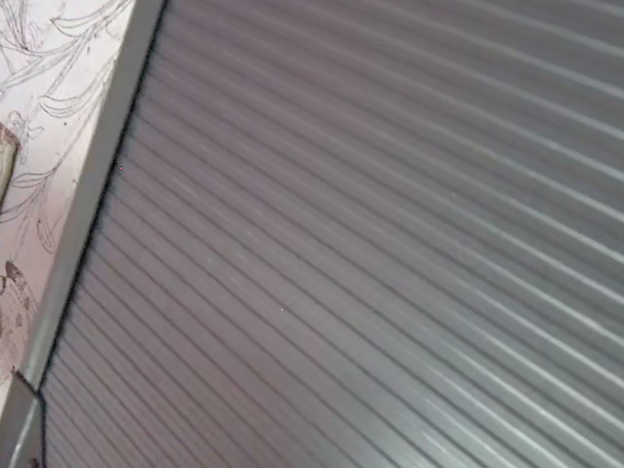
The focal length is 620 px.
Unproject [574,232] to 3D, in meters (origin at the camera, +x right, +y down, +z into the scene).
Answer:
(0.040, 0.000, 0.090)

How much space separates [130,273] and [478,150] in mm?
98

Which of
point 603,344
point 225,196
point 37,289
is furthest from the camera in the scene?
point 37,289

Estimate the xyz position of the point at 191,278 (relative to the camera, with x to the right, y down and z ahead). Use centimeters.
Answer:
(-2.6, 1.1, 15.2)

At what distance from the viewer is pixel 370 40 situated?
12.6 cm

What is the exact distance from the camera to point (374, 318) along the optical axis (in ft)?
0.37

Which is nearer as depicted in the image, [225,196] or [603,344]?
[603,344]

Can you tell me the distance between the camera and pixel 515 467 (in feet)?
0.29

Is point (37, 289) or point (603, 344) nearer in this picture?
point (603, 344)

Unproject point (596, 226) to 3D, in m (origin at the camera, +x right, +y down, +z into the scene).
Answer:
(0.043, -0.001, 0.088)

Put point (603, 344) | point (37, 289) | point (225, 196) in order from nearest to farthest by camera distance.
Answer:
point (603, 344) < point (225, 196) < point (37, 289)

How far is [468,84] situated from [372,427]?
0.06 meters

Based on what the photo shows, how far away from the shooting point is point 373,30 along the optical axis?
12.6cm

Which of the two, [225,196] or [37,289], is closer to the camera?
[225,196]

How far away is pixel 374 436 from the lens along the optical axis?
0.357 feet

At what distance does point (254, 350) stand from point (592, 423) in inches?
2.88

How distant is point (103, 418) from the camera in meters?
0.17

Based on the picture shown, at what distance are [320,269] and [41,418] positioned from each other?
10.5 centimetres

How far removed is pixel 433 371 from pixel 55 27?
15.61 inches

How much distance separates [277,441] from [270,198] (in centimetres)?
4.7

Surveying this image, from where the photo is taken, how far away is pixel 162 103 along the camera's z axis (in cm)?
16.9

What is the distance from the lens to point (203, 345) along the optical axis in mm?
145

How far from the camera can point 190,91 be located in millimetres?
163
